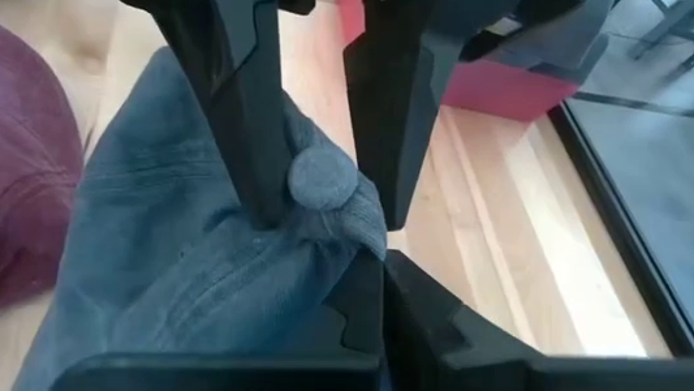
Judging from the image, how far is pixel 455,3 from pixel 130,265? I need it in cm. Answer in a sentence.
The Euclidean distance from pixel 455,3 to pixel 130,265 measures 12.2cm.
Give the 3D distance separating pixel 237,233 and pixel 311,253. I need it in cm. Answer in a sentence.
A straight line from pixel 237,233 to pixel 311,253 would be 2.3cm long.
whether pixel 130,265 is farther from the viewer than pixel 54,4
no
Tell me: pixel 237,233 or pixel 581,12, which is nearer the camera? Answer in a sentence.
Of pixel 237,233 and pixel 581,12, the shallower in depth is pixel 237,233.
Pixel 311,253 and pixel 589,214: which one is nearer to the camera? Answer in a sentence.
Depth-wise, of pixel 311,253 and pixel 589,214, the nearer is pixel 311,253.
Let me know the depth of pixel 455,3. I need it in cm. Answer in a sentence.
Pixel 455,3 has a depth from the camera of 12.6cm.
